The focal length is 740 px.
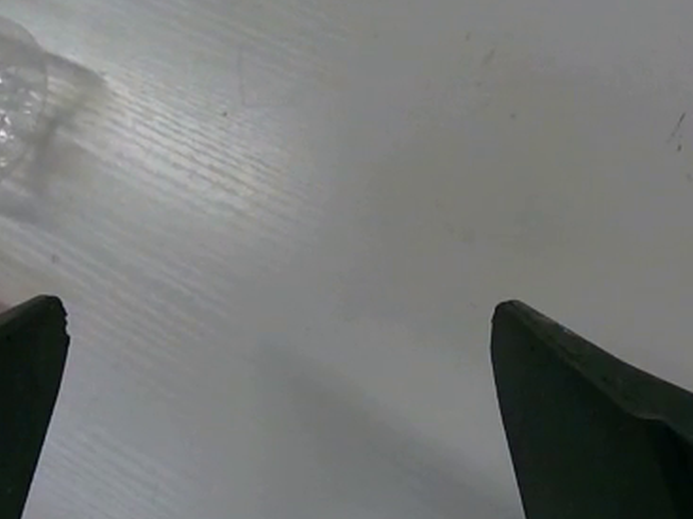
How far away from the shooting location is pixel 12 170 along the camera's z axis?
277mm

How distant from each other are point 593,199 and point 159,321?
0.163m

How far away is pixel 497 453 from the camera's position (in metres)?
0.265

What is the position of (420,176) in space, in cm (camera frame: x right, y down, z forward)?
(2.6, -3.0, 26.8)

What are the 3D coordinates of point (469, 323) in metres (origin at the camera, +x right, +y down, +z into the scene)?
(0.043, 0.022, 0.267)

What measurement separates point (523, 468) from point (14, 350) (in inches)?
3.52

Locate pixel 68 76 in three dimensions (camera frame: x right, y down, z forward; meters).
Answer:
(-0.107, -0.071, 0.276)

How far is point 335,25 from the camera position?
0.271 metres

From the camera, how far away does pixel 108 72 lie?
276mm

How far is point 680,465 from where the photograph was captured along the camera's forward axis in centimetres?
7.7

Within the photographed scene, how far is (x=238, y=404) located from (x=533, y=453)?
162 mm

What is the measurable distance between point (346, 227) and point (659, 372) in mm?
119

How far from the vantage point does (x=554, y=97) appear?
26.6 cm

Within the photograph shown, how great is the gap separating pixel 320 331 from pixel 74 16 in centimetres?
15.4

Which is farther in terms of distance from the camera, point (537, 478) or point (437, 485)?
point (437, 485)

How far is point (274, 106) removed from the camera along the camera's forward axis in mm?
272

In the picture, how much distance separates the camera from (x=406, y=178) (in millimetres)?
269

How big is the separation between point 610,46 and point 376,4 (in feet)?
0.280

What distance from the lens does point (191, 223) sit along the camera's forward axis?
273 millimetres

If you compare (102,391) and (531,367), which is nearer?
(531,367)
